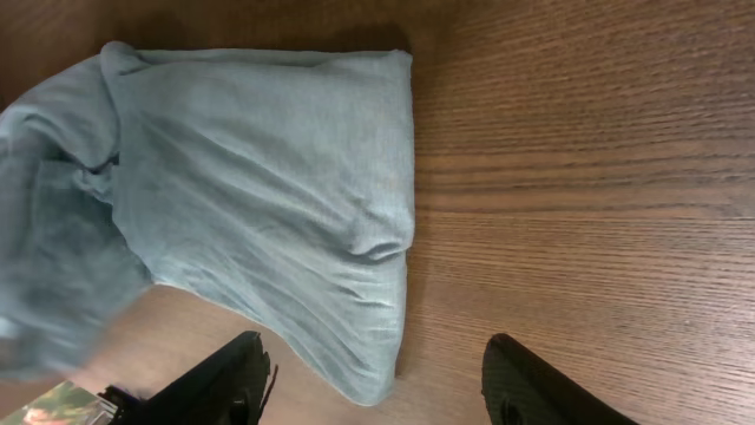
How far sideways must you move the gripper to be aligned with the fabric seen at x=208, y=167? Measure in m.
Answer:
Left 0.111 meters
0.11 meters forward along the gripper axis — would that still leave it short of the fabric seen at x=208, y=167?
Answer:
Yes
